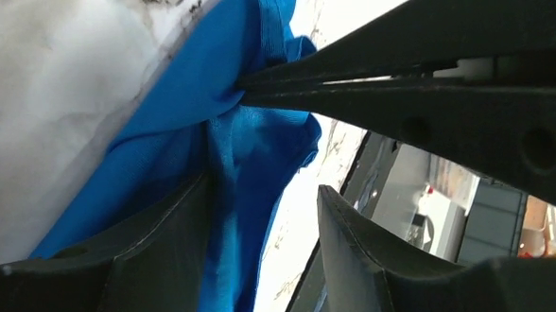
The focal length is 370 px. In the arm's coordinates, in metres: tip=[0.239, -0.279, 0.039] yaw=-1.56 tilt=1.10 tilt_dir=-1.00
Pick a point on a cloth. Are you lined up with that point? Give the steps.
Cloth: at (191, 127)
Going straight down, the gripper lands at: (234, 184)
Gap right in the picture ≈ -0.018 m
Gap up in the picture ≈ 0.029 m
Picture right, in the arm's axes = (cos(yaw), sin(yaw)) = (cos(-1.56), sin(-1.56)) = (0.011, -1.000)
Picture up, in the arm's axes = (-sin(yaw), cos(yaw)) = (1.000, 0.011)
Move = gap right × picture right + gap up × picture up = -0.018 × (0.011, -1.000) + 0.029 × (1.000, 0.011) = (0.029, 0.018) m
Target = tip + move = (0.239, -0.279) + (0.029, 0.018) = (0.268, -0.261) m
Length of the move = √(0.029² + 0.018²) = 0.034 m
Lined up (within 0.02 m)? 0.034 ≥ 0.02, so no
